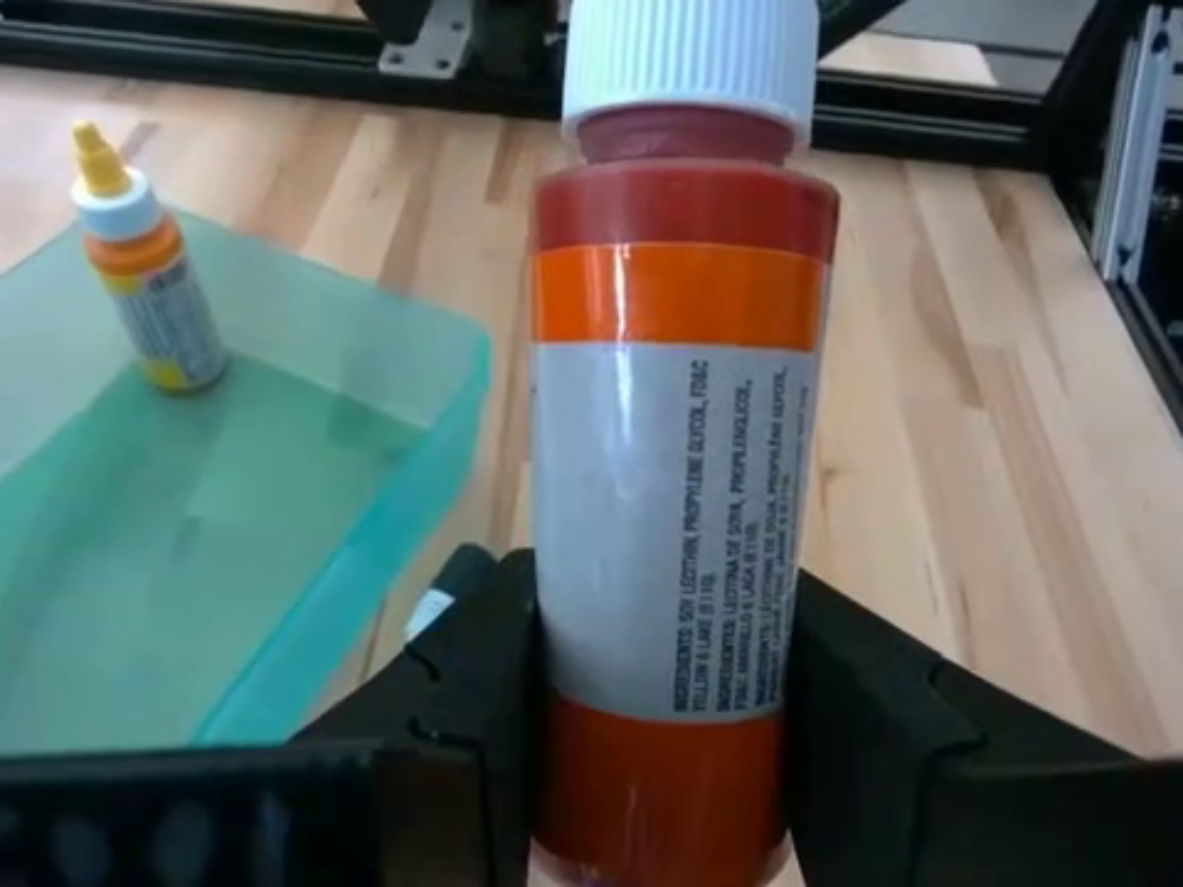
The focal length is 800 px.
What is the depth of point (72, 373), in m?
0.36
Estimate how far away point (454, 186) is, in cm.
46.8
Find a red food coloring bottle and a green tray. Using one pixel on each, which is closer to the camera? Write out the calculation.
Red food coloring bottle: at (681, 392), depth ≈ 7.6 cm
Green tray: at (87, 567), depth ≈ 30.0 cm
Depths: 7.6 < 30.0
Closer to the camera: red food coloring bottle
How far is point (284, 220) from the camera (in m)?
0.44
